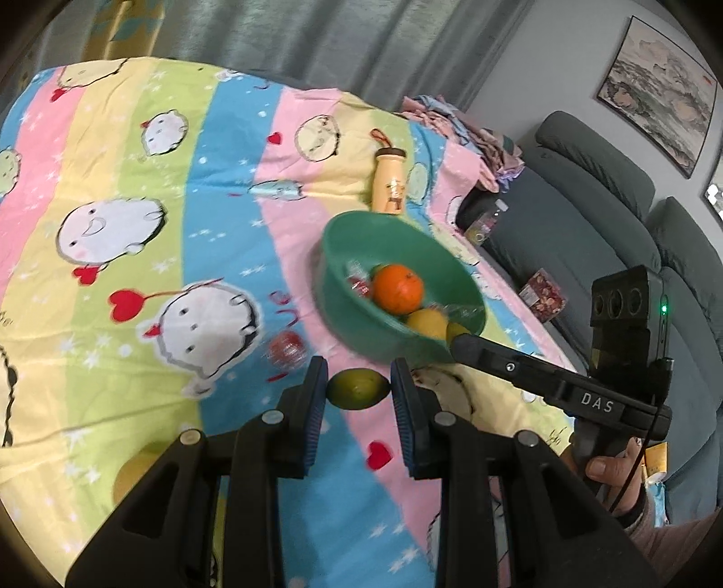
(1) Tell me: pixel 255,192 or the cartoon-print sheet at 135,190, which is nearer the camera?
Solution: The cartoon-print sheet at 135,190 is nearer the lens.
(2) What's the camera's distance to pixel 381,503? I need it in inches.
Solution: Approximately 6.8 in.
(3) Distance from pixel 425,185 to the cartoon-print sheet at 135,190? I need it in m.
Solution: approx 0.655 m
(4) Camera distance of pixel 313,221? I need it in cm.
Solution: I'd estimate 41.7 cm.
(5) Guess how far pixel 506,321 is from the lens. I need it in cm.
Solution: 49.3 cm, roughly.
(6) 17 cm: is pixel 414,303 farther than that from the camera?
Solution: Yes.
